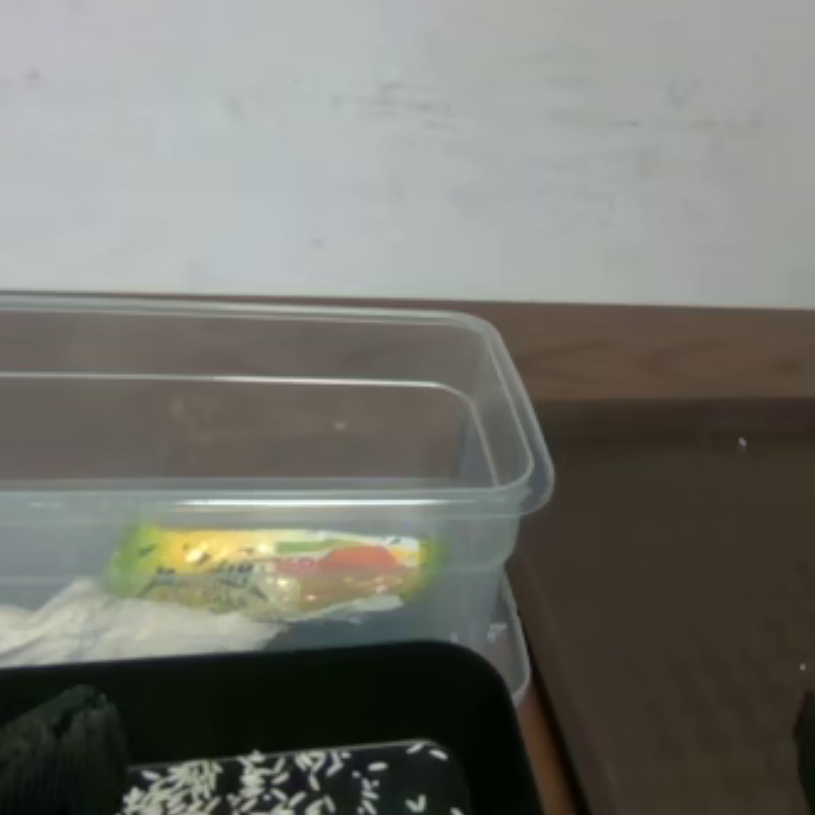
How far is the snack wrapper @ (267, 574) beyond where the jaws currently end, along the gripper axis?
Approximately 18.2 centimetres

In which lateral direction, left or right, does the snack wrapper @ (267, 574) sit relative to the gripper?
Left

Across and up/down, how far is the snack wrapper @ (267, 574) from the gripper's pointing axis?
7.2 centimetres left, then 10.7 centimetres down

